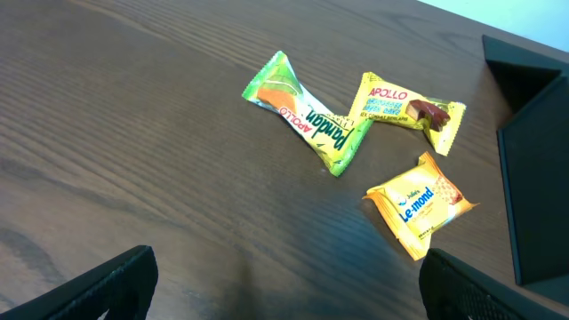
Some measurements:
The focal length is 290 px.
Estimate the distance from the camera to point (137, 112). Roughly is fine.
26 centimeters.
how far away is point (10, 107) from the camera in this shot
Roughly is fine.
24 centimeters.
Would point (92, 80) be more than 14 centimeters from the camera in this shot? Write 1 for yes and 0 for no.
1
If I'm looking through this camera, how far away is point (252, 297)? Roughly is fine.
18 centimeters.
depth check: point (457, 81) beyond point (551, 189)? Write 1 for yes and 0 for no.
1
